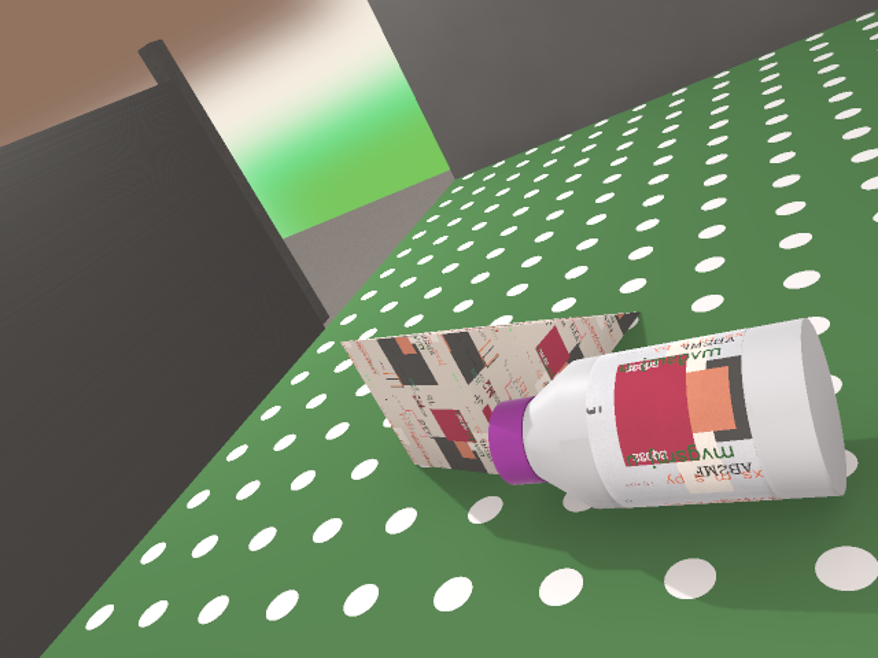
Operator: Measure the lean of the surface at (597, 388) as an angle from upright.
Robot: About 68°
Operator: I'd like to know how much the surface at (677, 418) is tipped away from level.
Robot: About 51°
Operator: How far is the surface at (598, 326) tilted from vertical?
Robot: About 0°
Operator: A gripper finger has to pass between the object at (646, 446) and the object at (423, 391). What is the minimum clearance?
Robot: About 1 centimeter
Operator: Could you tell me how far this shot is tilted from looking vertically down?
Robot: About 69°
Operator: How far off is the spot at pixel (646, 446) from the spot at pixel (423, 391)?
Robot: About 10 centimeters
